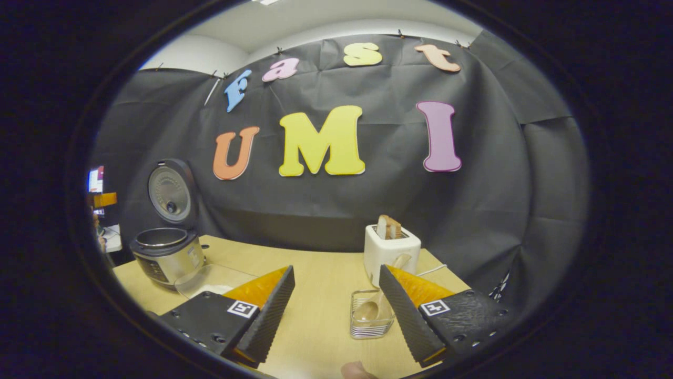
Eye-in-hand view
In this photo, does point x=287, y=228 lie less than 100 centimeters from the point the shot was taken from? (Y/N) Y
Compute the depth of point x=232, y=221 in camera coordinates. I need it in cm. Roughly 79.9 centimeters from the viewpoint.
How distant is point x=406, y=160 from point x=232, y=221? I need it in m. Approximately 0.869 meters.
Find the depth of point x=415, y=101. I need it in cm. Somewhere near 49.4 centimeters.
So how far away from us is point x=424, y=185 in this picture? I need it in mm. 538 millimeters or so.
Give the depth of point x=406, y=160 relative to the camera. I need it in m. Point x=406, y=160 sits about 0.532 meters away.
